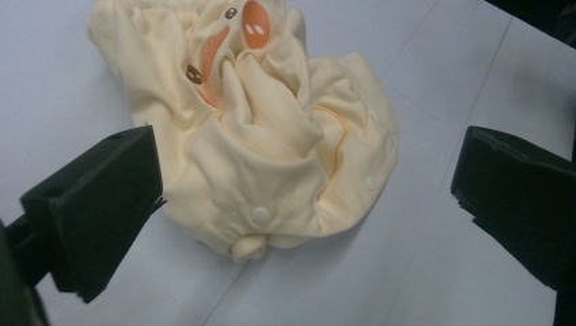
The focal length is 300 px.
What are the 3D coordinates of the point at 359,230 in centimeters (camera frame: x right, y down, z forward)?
(5.1, 4.8, 21.1)

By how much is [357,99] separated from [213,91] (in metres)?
0.10

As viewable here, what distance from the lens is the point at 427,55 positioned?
1.046 feet

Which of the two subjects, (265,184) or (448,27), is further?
(448,27)

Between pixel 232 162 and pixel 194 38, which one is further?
pixel 194 38

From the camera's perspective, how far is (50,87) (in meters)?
0.21

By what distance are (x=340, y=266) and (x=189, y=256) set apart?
0.10m

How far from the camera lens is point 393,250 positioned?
20.9 centimetres

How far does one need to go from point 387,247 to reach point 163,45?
212mm

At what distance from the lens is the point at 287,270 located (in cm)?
18.7

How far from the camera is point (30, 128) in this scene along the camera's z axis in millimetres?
196

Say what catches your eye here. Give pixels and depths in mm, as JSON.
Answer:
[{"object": "yellow baby clothes", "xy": [272, 143], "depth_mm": 154}]

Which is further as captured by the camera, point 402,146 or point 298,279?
point 402,146

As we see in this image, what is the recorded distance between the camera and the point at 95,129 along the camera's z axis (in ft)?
0.67

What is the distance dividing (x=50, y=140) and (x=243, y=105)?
138 millimetres

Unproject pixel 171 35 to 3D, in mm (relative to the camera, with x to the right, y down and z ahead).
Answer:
(-82, -89, 206)

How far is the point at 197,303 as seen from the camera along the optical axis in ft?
0.56

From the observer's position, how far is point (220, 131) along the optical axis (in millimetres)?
158
